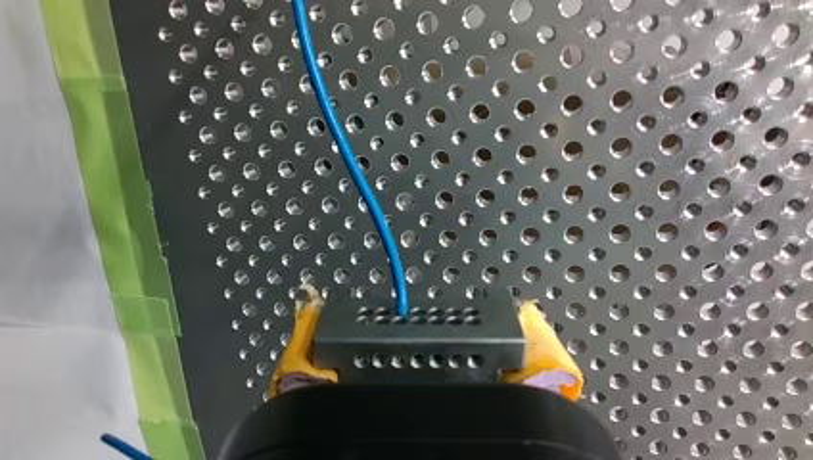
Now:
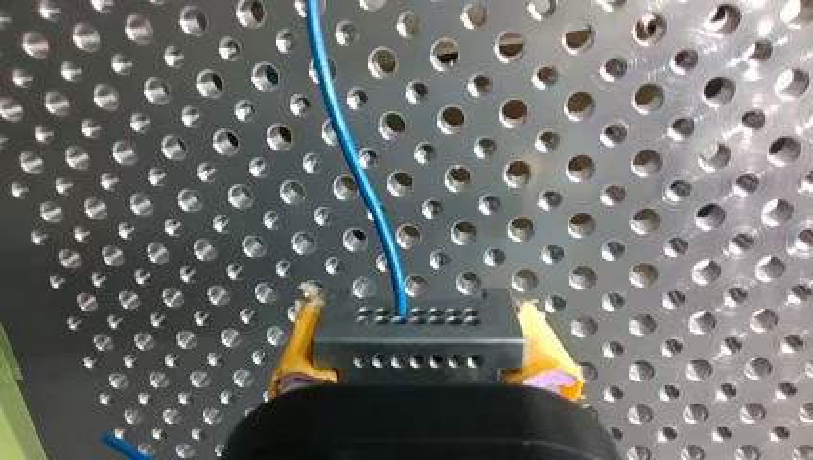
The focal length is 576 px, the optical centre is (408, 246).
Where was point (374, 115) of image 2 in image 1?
[470, 149]
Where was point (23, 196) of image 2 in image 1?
[206, 197]
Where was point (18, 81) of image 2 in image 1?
[215, 115]
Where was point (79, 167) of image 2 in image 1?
[251, 178]
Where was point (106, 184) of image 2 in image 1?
[269, 191]
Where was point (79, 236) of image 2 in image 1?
[243, 228]
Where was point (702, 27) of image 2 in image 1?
[710, 96]
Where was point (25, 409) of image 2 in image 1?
[179, 361]
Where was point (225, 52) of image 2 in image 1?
[367, 102]
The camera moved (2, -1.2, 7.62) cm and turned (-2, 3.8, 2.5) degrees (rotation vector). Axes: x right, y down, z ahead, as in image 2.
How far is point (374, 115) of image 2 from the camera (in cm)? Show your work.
Match in image 1: (470, 149)
Lens distortion: small
Corrected for the turn = (470, 149) rotated by (2, -3.8, -2.5) degrees = (427, 127)
Shift in x = 427 − 374 = 53 px
Pixels from centre = 427 − 408 = 19 px
Depth = (focal length × move right − pixels from centre × move ahead) ÷ shift = (576 × 2 − 19 × 7.62) ÷ 53 = (1152 − 144.78) ÷ 53 = 1007.22 ÷ 53 = 19.0 cm
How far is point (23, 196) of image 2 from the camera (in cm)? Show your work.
Match in image 1: (206, 197)
Lens distortion: small
Corrected for the turn = (206, 197) rotated by (2, -3.8, -2.5) degrees = (159, 185)
Shift in x = 159 − 23 = 136 px
Pixels from centre = 159 − 408 = -249 px
Depth = (focal length × move right − pixels from centre × move ahead) ÷ shift = (576 × 2 − (-249) × 7.62) ÷ 136 = (1152 − (-1897.38)) ÷ 136 = 3049.38 ÷ 136 = 22.4 cm
